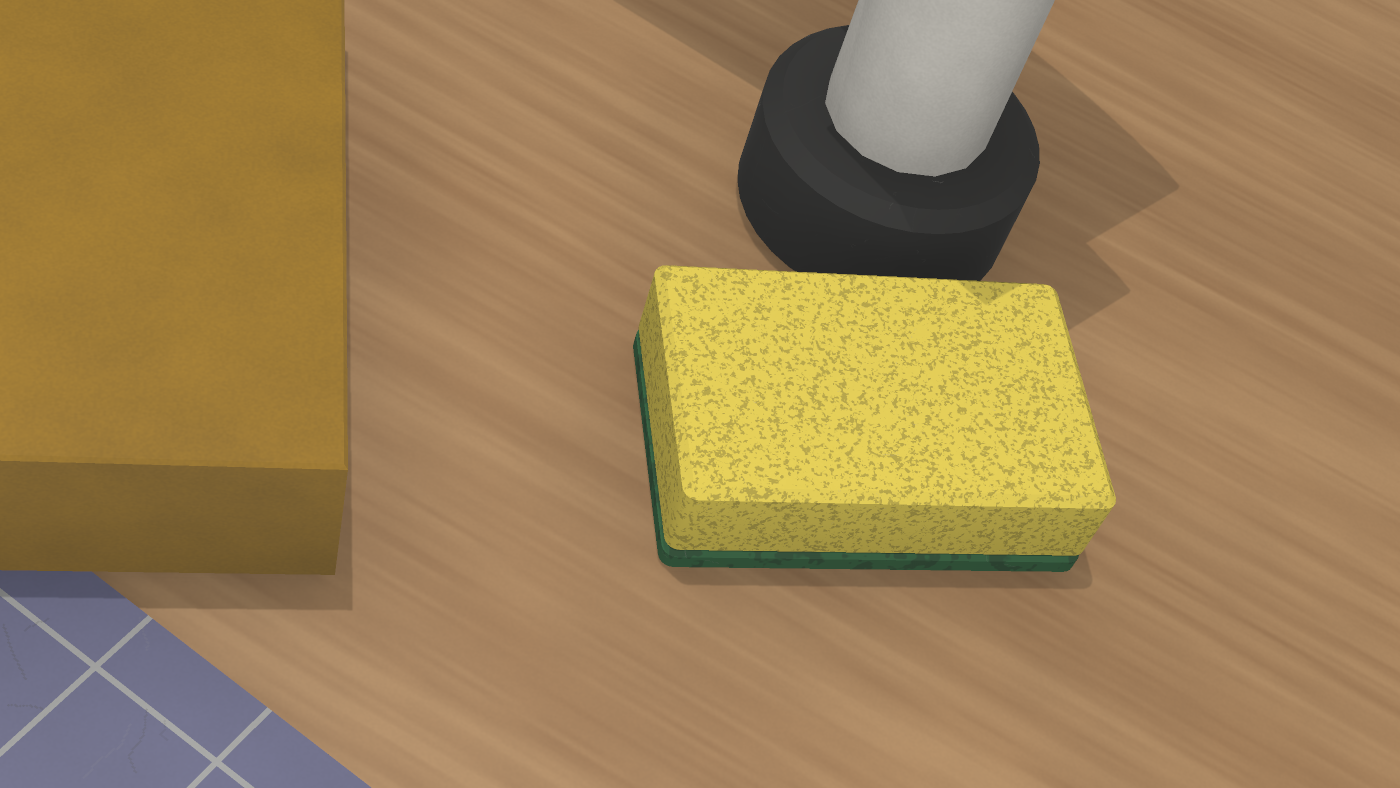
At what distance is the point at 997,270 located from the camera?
496mm

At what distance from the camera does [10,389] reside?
363 mm

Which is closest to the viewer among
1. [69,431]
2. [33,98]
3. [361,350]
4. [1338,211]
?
[69,431]

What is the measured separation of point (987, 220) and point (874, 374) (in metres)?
0.06

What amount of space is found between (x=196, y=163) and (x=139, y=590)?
89 millimetres

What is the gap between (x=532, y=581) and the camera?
41.2 cm

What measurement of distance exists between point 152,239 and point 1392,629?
29.1 cm

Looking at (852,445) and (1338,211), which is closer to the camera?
(852,445)

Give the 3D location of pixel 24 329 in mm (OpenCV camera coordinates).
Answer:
(-129, -12, 372)

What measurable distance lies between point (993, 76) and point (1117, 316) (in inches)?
3.42

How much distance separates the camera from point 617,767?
39.1cm

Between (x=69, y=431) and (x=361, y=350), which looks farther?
(x=361, y=350)

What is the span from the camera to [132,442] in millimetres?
362

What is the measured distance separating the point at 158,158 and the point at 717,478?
133 mm

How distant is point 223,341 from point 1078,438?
184 mm

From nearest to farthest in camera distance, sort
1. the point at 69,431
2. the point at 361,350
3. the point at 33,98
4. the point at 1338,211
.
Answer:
the point at 69,431
the point at 33,98
the point at 361,350
the point at 1338,211

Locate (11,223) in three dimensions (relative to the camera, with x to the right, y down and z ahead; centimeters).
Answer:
(-13.6, -3.4, 38.6)

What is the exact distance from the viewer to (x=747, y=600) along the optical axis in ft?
1.38

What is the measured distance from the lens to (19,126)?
0.40m

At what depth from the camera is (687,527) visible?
40.9cm

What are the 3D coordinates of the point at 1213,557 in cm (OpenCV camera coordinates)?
(12.0, 3.8, 45.5)

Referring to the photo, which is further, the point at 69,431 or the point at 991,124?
the point at 991,124

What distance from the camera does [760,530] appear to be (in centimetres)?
41.3
